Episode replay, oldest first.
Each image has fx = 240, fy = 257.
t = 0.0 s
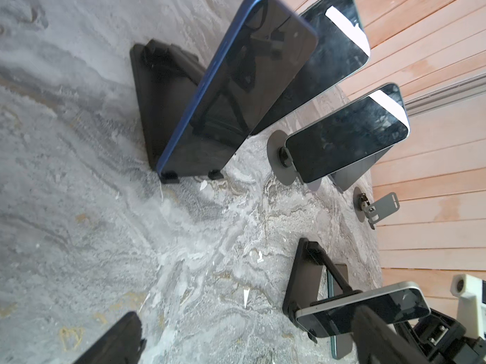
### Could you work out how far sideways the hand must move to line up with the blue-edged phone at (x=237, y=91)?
About 4 mm left.

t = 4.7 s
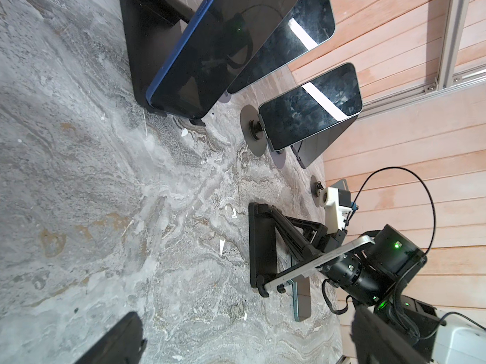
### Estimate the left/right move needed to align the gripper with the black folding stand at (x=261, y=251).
It's 23 mm right.

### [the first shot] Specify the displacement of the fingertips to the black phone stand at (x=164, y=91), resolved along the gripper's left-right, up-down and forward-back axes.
It's 80 mm left, 63 mm up and 190 mm forward.

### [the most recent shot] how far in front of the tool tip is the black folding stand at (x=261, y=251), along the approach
Estimated 209 mm.

